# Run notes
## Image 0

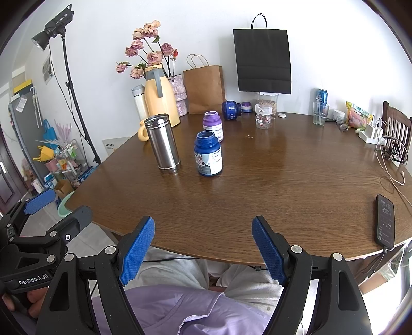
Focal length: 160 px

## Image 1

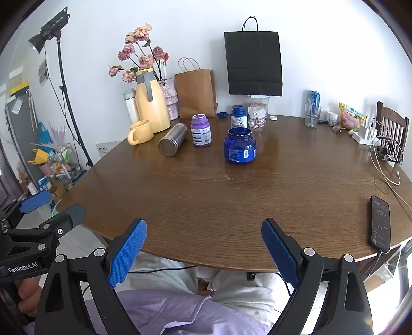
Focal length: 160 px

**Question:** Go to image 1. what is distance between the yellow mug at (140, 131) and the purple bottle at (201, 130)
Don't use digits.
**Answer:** Two hundred seventy-five millimetres.

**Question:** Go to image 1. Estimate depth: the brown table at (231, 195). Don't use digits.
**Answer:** Three hundred twenty-four millimetres.

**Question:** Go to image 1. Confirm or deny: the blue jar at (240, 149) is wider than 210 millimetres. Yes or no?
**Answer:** No.

